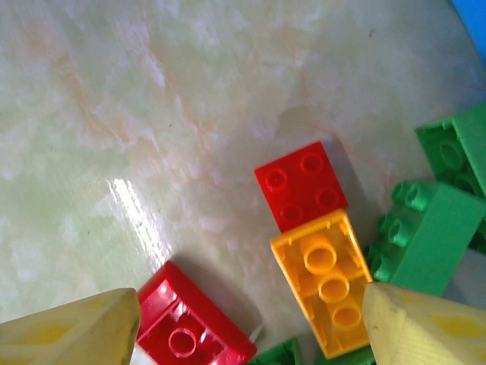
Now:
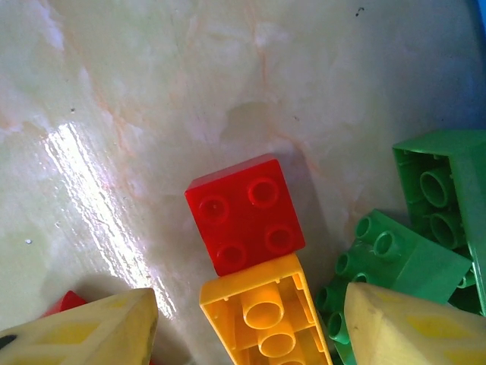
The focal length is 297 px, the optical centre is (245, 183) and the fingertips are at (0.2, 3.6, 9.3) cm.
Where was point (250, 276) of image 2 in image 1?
[307, 225]
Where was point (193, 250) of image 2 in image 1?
[259, 225]
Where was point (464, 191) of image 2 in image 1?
[474, 150]
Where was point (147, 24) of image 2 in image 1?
[219, 62]
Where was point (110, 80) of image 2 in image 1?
[195, 102]
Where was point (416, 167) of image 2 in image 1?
[436, 142]
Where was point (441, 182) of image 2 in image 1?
[456, 147]
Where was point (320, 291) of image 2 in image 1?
[364, 248]
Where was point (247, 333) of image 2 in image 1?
[308, 281]
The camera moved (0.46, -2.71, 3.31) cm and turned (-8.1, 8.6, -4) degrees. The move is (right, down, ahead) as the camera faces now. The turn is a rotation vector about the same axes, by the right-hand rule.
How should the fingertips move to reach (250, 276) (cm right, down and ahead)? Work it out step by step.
Match in image 1: (307, 225)
Lens distortion: small
Without the rotation = (307, 225) rotated by (8.1, -8.6, 4) degrees = (260, 185)
Disparity in y = 185 - 276 = -91 px
Pixels from centre = 185 - 183 = 2 px
Depth = (focal length · move down - pixels from centre · move ahead) / disparity = (297 · (-2.71) - 2 · 3.31) / (-91) = (-804.87 - 6.62) / (-91) = -811.49 / (-91) = 8.9 cm
Right of the camera = (x - centre x) · depth / focal length = (250 - 245) · 8.9 / 297 = 0.1 cm
Down from the camera = (y - centre y) · depth / focal length = (276 - 183) · 8.9 / 297 = 2.8 cm
Offset = (right, down, depth) - fingertips = (0.1, 2.8, 8.9) - (0.2, 3.6, 9.3) = (-0.1, -0.8, -0.4) cm
Between the fingers? yes
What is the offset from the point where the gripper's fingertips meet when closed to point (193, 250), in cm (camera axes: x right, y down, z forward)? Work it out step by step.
Match in image 1: (259, 225)
Lens distortion: small
Without the rotation = (259, 225) rotated by (8.1, -8.6, 4) degrees = (213, 182)
Disparity in y = 182 - 250 = -68 px
Pixels from centre = 182 - 183 = -1 px
Depth = (focal length · move down - pixels from centre · move ahead) / disparity = (297 · (-2.71) - (-1) · 3.31) / (-68) = (-804.87 - (-3.31)) / (-68) = -801.56 / (-68) = 11.8 cm
Right of the camera = (x - centre x) · depth / focal length = (193 - 245) · 11.8 / 297 = -2.1 cm
Down from the camera = (y - centre y) · depth / focal length = (250 - 183) · 11.8 / 297 = 2.7 cm
Offset = (right, down, depth) - fingertips = (-2.1, 2.7, 11.8) - (0.2, 3.6, 9.3) = (-2.3, -0.9, 2.5) cm
Between the fingers? no
